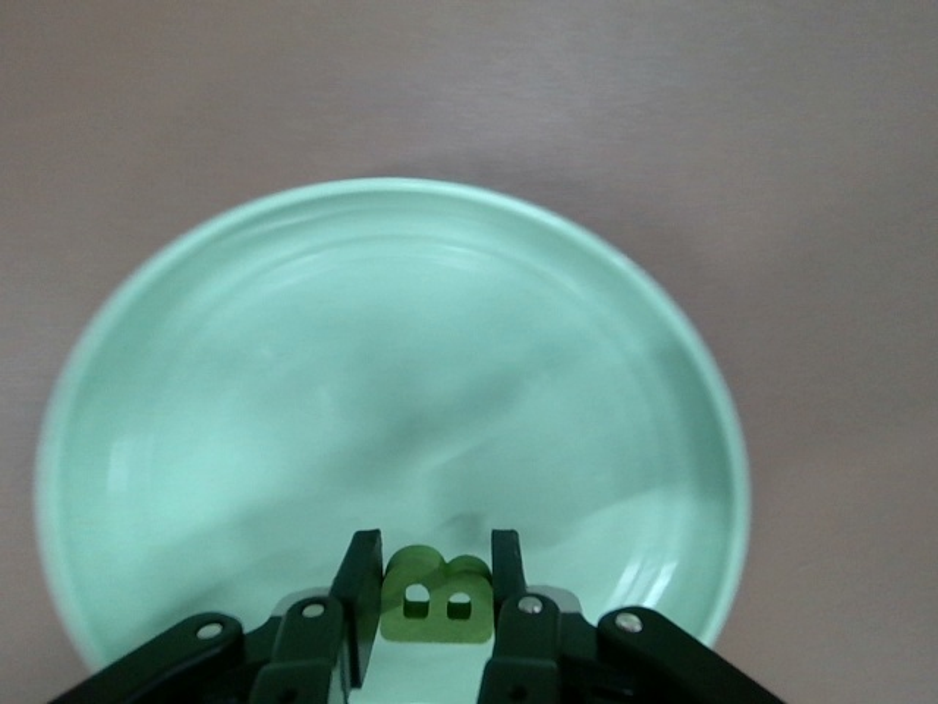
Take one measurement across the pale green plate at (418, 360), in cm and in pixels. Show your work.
Physical span ≈ 18.3 cm
Edges: (44, 429), (730, 403)
Span in the image = √((730 - 44)² + (429 - 403)²) = 686 px
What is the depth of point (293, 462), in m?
0.178
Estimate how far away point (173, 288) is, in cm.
15.1
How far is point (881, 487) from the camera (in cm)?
18.7
